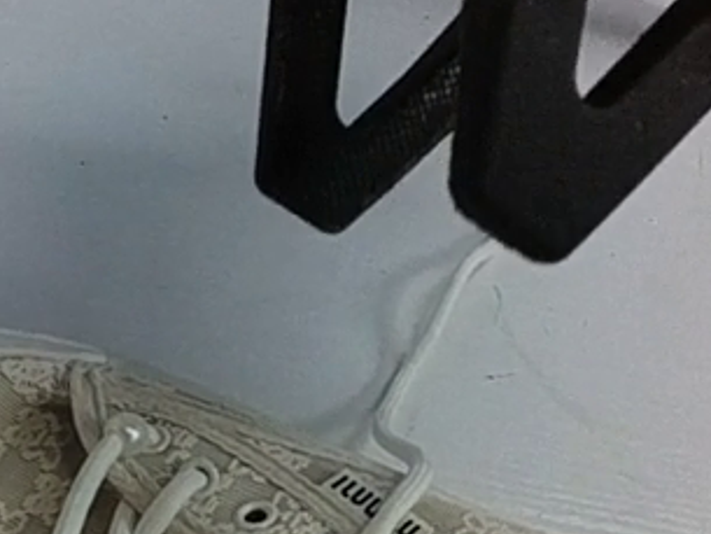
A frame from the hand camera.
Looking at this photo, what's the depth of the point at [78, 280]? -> 25.3 cm
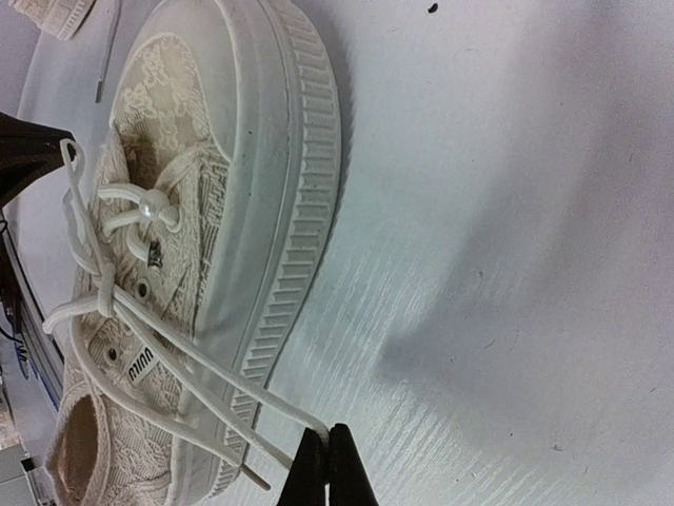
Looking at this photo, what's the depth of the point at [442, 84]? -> 10.6 cm
